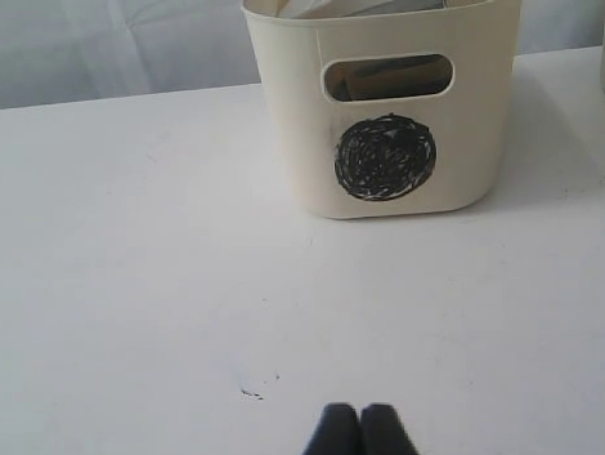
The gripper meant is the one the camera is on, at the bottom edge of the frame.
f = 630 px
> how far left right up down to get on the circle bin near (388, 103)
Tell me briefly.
You'd go 1.9 cm right and 4.0 cm up.
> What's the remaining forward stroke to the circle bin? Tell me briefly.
Close to 26.3 cm.
